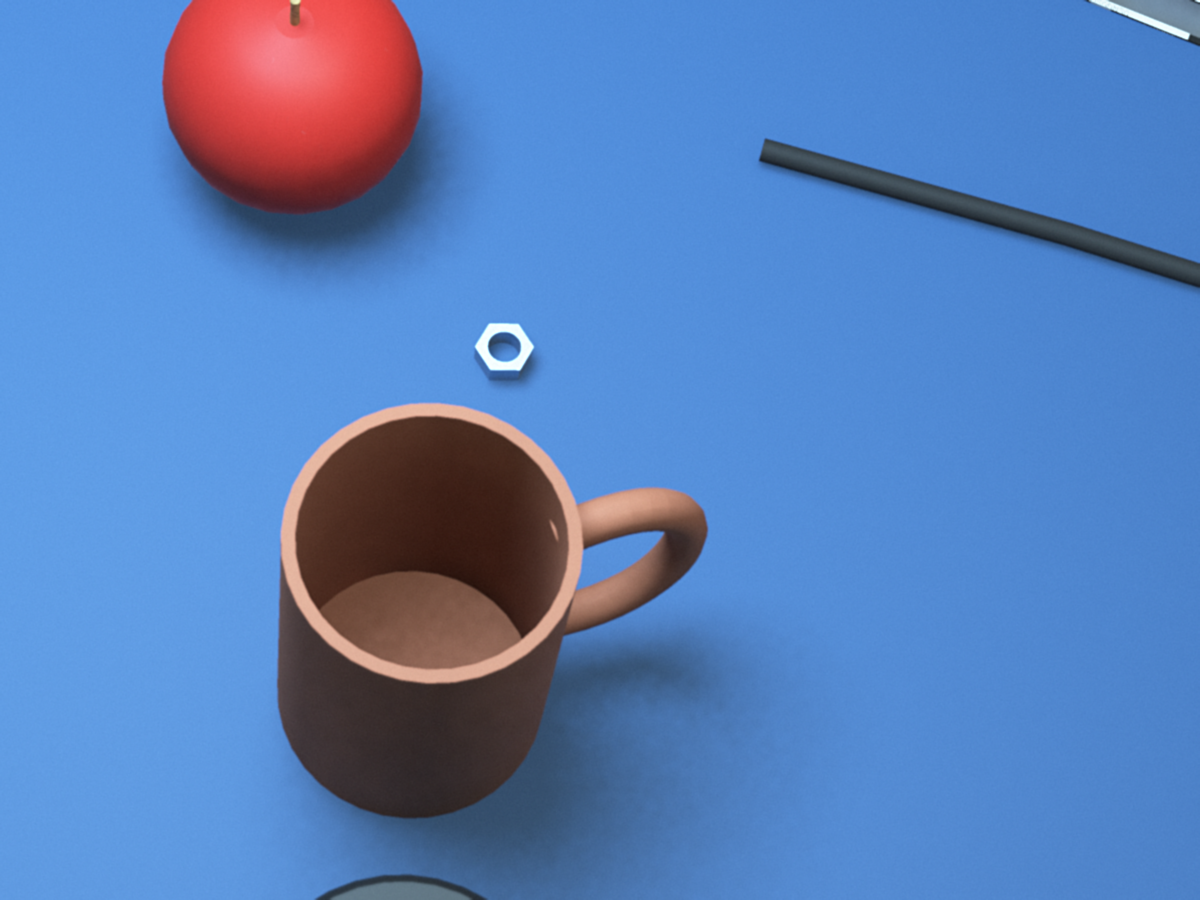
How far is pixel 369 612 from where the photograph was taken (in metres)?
0.76

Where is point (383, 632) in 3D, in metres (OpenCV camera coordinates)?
(-0.053, 0.045, 0.758)

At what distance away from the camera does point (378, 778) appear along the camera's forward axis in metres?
0.72

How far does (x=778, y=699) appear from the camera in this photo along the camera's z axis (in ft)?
2.51

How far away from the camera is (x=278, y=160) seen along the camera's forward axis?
76.2 cm

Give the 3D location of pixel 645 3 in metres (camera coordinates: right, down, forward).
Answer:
(0.012, -0.121, 0.843)

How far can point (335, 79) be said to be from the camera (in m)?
0.76

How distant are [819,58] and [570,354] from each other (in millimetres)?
114

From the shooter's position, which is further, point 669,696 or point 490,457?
point 669,696

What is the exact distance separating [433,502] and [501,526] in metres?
0.02

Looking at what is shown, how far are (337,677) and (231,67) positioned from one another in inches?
6.69

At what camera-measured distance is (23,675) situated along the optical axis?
2.454ft

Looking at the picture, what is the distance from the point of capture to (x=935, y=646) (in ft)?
2.54

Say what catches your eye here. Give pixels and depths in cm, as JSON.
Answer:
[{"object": "mug", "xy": [444, 588], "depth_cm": 76.4}]

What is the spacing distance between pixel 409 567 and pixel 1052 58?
0.23m

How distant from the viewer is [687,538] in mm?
709

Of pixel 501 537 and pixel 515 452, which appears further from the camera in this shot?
pixel 501 537

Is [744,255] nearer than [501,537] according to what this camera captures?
No
